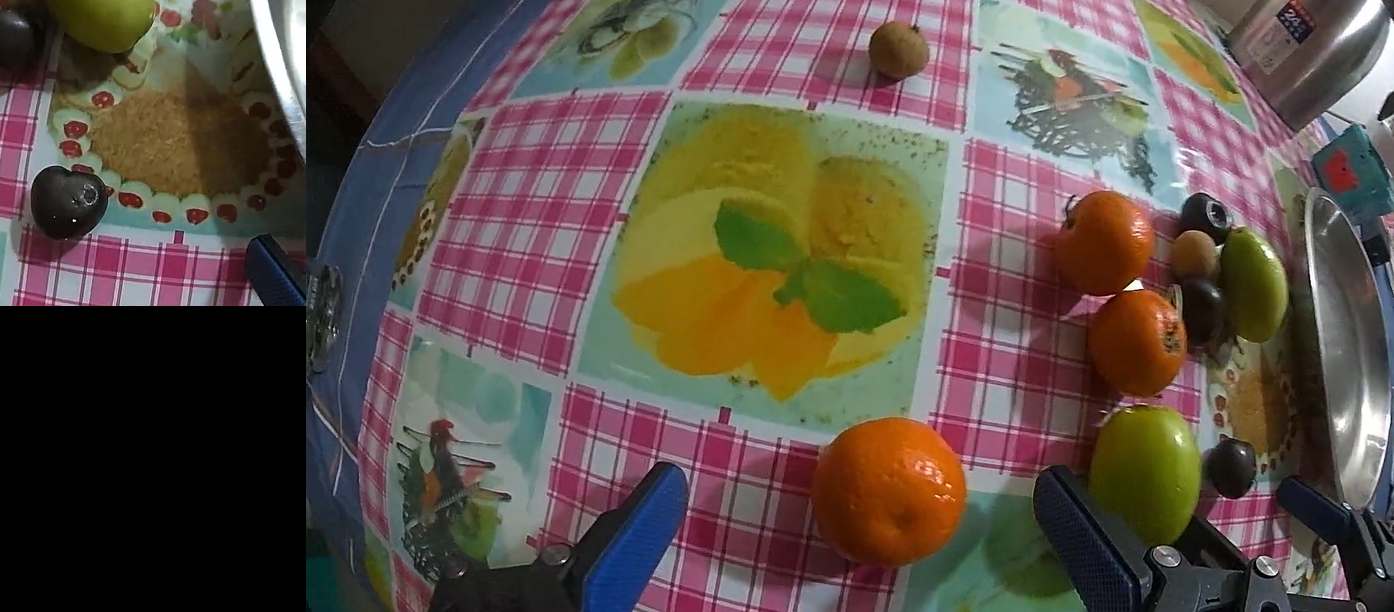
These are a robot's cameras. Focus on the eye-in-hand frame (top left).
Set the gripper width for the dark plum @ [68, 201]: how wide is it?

That'd be about 2.6 cm.

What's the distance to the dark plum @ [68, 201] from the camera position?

10.5 cm or so.

